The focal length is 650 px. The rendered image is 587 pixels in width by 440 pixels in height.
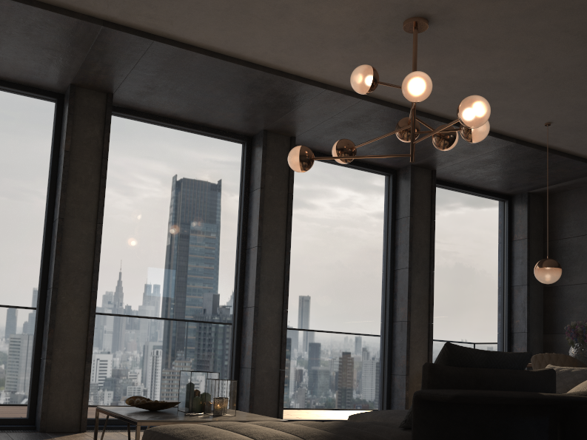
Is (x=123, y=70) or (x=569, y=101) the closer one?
(x=123, y=70)

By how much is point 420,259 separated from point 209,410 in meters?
4.19

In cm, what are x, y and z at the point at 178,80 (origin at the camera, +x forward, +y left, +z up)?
(567, 98, 118)

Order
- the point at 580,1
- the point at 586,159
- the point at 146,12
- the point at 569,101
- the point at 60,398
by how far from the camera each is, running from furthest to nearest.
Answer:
the point at 586,159
the point at 569,101
the point at 60,398
the point at 146,12
the point at 580,1

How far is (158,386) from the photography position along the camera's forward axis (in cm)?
601

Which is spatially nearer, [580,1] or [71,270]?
[580,1]

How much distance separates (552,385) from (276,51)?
3.29 m

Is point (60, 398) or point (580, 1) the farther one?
point (60, 398)

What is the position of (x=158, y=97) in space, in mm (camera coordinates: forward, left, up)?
(6040, 1225, 1108)

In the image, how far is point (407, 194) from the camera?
7622mm

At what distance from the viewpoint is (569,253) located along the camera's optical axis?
8.25m

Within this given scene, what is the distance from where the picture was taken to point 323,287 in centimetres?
713

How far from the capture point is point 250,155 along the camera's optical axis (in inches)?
272

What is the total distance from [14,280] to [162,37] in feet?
7.94

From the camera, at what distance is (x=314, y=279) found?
279 inches

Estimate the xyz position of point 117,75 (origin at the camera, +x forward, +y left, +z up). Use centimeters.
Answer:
(561, 149, 122)

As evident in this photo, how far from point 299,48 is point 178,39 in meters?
0.92

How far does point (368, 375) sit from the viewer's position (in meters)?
7.23

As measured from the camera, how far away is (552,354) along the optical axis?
16.2ft

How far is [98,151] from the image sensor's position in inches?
231

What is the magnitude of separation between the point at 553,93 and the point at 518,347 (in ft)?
12.1

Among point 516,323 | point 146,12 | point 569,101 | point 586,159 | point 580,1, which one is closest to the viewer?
point 580,1

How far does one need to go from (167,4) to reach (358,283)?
3.86 metres
